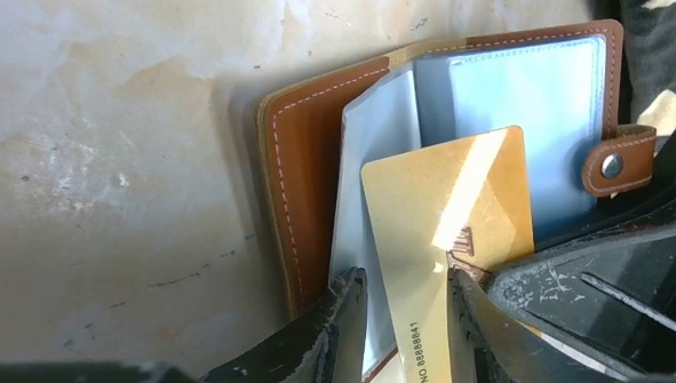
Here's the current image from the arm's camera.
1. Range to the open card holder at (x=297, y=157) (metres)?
0.124m
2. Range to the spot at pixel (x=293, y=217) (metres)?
0.125m
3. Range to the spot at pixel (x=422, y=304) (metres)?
0.153m
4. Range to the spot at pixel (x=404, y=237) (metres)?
0.145m
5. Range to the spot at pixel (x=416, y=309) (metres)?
0.153m
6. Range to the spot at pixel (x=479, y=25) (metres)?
0.207m
